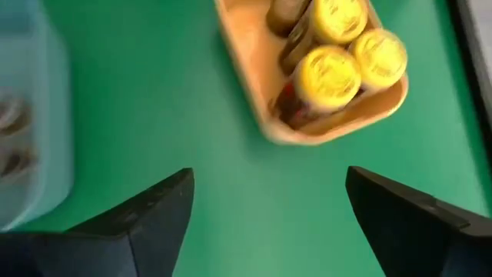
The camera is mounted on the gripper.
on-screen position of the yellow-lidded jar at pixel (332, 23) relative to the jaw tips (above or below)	above
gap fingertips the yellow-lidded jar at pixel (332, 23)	16.7 cm
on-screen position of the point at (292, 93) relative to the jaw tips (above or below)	above
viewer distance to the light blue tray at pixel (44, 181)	17.5 cm
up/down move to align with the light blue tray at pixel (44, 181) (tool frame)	3.5 cm down
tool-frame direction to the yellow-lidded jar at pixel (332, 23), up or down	up
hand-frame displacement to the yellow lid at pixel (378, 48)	10.0 cm to the right, 5.3 cm up, 12.2 cm forward
